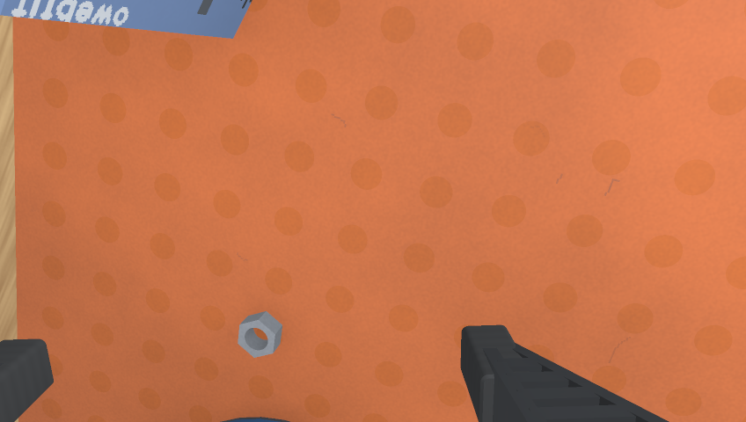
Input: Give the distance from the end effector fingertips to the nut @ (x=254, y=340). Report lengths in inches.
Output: 0.9 in
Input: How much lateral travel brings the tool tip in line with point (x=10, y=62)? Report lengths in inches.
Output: 2.6 in to the left
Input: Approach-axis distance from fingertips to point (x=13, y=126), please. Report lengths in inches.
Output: 1.5 in
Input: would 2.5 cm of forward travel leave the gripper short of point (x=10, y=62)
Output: yes
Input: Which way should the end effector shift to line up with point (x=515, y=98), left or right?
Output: right
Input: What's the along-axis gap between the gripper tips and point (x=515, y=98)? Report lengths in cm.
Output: 0.6 cm
